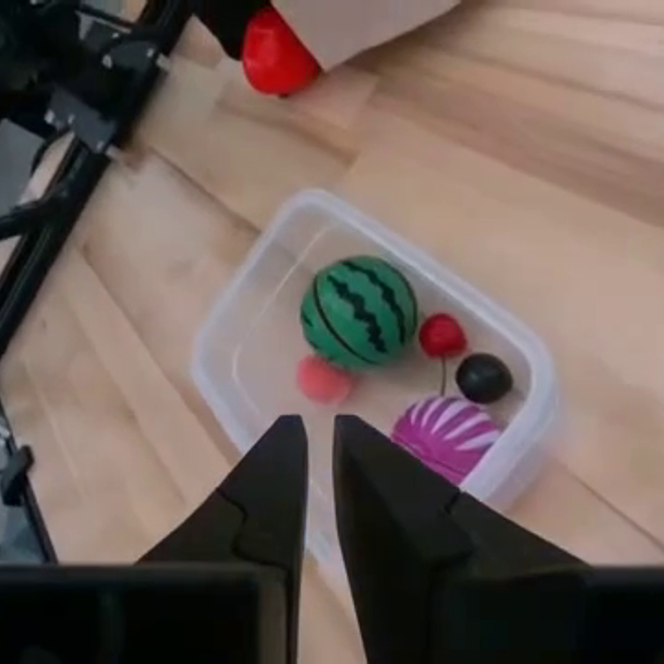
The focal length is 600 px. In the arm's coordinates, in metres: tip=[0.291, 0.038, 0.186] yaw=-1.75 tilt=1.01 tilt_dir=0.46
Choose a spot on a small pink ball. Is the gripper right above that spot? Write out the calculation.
Small pink ball: pixel (323, 380)
Going straight down, the gripper lands at: (633, 519)
Offset right in the picture ≈ -0.134 m
Offset up in the picture ≈ 0.081 m
Picture right, in the arm's axes = (cos(yaw), sin(yaw)) = (cos(-1.75), sin(-1.75)) = (-0.178, -0.984)
Picture up, in the arm's axes = (-sin(yaw), cos(yaw)) = (0.984, -0.178)
Move = offset right × picture right + offset up × picture up = -0.134 × (-0.178, -0.984) + 0.081 × (0.984, -0.178) = (0.104, 0.117) m
Goal = tip + move = (0.291, 0.038) + (0.104, 0.117) = (0.395, 0.155) m
Length of the move = √(0.104² + 0.117²) = 0.157 m
Lined up (within 0.02 m)? 0.157 ≥ 0.02, so no
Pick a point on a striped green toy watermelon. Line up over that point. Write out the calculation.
Striped green toy watermelon: pixel (360, 316)
Going straight down, the gripper lands at: (633, 519)
Offset right in the picture ≈ -0.085 m
Offset up in the picture ≈ 0.096 m
Picture right, in the arm's axes = (cos(yaw), sin(yaw)) = (cos(-1.75), sin(-1.75)) = (-0.178, -0.984)
Picture up, in the arm's axes = (-sin(yaw), cos(yaw)) = (0.984, -0.178)
Move = offset right × picture right + offset up × picture up = -0.085 × (-0.178, -0.984) + 0.096 × (0.984, -0.178) = (0.110, 0.067) m
Goal = tip + move = (0.291, 0.038) + (0.110, 0.067) = (0.401, 0.105) m
Length of the move = √(0.110² + 0.067²) = 0.129 m
Already lined up (within 0.02 m)? 0.129 ≥ 0.02, so no
